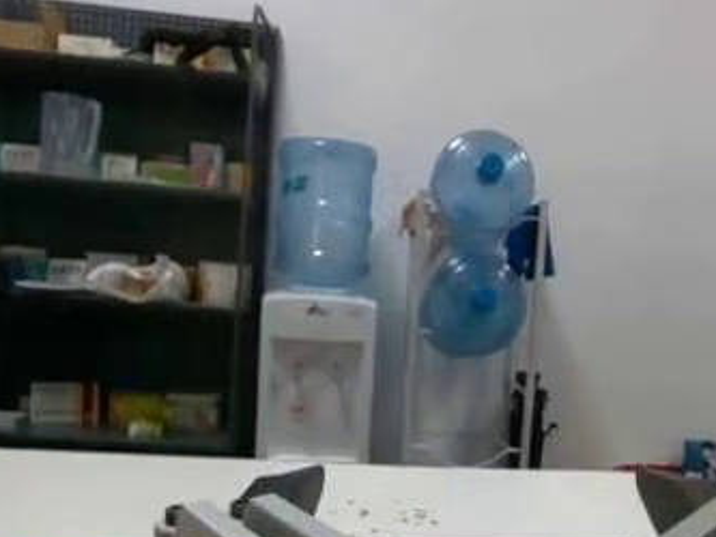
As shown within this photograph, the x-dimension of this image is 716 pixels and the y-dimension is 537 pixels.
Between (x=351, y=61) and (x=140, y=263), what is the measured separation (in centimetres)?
86.4

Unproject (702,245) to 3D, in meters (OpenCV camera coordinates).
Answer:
(1.137, -0.077, 2.206)

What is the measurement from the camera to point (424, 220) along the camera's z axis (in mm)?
1893

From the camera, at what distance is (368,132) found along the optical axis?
2199mm

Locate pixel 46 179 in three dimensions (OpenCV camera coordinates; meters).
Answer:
(-0.815, -0.232, 1.998)

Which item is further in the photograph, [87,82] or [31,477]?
[87,82]

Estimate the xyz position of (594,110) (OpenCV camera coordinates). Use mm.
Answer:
(752, -500, 2183)

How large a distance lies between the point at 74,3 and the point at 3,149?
0.472m

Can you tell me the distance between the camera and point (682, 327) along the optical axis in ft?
7.300

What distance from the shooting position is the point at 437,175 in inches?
72.92

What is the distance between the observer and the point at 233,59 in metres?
1.993

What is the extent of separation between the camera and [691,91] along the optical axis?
2173 mm

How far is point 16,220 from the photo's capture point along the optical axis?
7.234 feet

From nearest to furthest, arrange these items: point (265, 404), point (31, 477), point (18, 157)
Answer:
point (31, 477) → point (265, 404) → point (18, 157)

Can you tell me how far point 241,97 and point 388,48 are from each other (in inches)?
18.26

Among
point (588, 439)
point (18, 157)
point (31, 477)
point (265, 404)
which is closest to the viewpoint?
point (31, 477)

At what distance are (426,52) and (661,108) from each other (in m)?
0.769

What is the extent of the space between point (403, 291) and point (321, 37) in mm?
801

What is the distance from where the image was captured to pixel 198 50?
2005 mm

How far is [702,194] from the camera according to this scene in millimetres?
2194

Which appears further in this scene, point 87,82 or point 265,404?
point 87,82

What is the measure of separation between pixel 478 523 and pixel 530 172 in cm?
130.3
